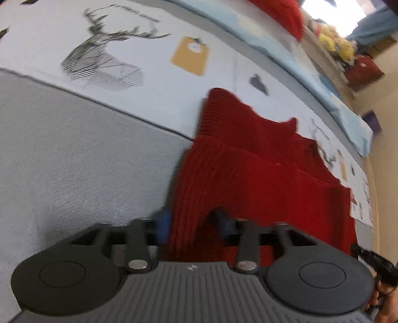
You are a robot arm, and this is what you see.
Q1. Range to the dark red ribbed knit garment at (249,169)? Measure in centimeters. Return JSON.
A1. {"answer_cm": 18.6}

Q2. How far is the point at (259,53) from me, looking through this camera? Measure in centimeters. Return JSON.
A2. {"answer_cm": 46.0}

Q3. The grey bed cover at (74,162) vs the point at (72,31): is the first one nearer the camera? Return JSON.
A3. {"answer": true}

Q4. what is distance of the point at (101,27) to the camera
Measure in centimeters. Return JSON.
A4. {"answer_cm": 22.2}

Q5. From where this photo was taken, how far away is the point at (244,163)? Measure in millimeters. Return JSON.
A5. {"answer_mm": 186}

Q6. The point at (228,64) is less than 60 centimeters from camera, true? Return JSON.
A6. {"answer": true}

